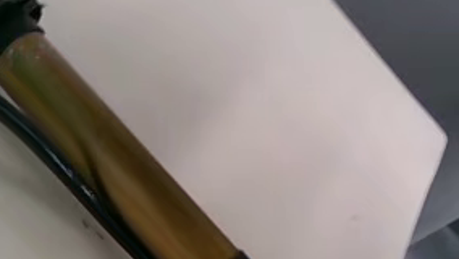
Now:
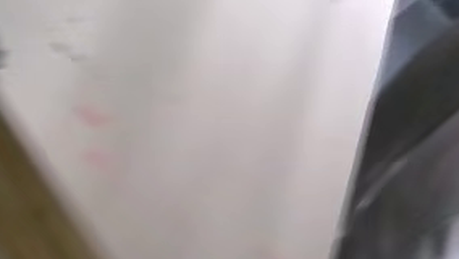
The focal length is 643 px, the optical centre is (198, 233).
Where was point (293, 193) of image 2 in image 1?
out of view
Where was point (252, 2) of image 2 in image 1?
[277, 212]
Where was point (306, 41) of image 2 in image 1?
[324, 254]
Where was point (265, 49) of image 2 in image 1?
[284, 256]
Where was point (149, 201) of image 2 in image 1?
out of view
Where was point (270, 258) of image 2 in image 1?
out of view
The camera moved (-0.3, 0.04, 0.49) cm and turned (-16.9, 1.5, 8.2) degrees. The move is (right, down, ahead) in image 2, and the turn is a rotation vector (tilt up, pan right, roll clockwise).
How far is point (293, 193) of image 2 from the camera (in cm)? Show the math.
In image 1: out of view, so can't triangulate
Depth ≈ 30.1 cm
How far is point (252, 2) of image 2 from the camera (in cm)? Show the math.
In image 1: (277, 212)
Lens distortion: small
Without the rotation = (277, 212) rotated by (16.9, -1.5, -8.2) degrees = (246, 5)
Shift in x = 246 - 252 = -6 px, too small to triangulate
Depth ≈ 33.6 cm
